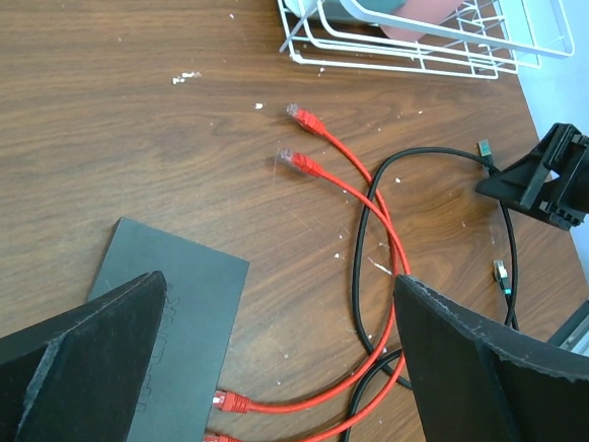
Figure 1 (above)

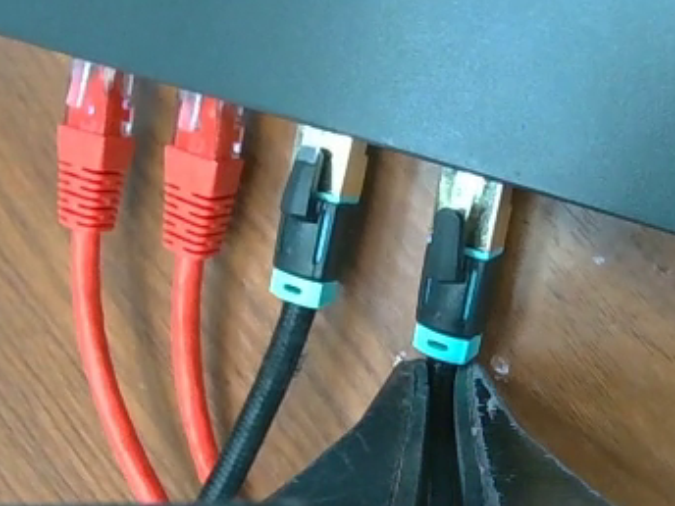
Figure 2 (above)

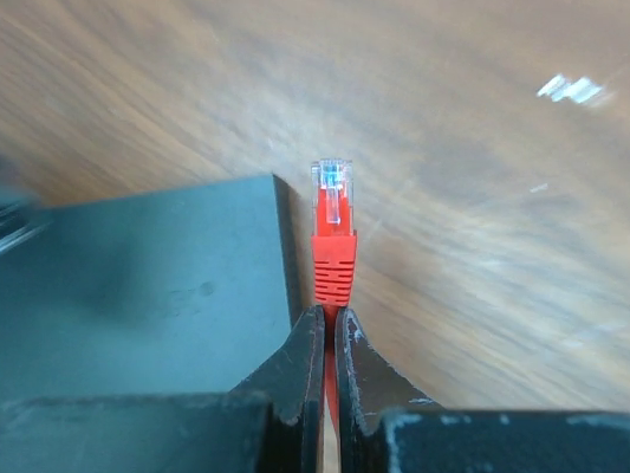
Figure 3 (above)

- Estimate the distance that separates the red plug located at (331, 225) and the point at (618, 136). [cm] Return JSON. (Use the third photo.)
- {"answer_cm": 14.9}
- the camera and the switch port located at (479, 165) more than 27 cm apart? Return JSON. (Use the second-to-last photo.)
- {"answer": false}
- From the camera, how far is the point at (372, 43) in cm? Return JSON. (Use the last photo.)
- {"answer_cm": 22.2}
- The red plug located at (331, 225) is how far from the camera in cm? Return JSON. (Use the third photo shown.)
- {"answer_cm": 13.5}
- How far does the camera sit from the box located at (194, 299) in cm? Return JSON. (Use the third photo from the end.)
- {"answer_cm": 27.9}
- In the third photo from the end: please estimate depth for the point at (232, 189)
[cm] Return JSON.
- {"answer_cm": 33.8}
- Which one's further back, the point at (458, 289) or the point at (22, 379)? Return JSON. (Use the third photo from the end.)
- {"answer": "point at (458, 289)"}
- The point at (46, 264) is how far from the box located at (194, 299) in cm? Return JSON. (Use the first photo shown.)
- {"answer_cm": 9.8}
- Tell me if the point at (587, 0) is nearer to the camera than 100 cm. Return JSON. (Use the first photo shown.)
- {"answer": true}
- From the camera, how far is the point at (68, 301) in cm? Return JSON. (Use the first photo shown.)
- {"answer_cm": 26.1}
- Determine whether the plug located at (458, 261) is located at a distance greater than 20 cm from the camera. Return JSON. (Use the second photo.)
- {"answer": false}
